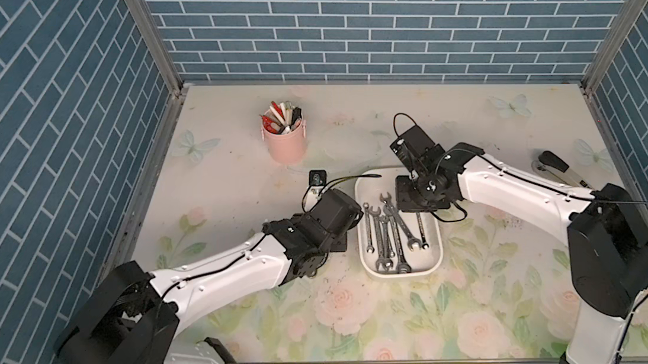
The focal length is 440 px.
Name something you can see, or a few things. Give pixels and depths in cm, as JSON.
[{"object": "pens in cup", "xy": [283, 117], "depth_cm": 103.2}]
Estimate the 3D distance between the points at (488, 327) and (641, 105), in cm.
65.0
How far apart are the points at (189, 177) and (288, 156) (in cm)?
23.8
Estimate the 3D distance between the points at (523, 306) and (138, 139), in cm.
96.1
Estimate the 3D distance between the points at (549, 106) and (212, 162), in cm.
90.0
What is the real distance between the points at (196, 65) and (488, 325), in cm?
97.8
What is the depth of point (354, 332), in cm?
81.7
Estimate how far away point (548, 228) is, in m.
0.539
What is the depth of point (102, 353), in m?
0.434
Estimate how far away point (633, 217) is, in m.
0.513
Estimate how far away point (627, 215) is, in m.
0.506
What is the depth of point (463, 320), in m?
0.835
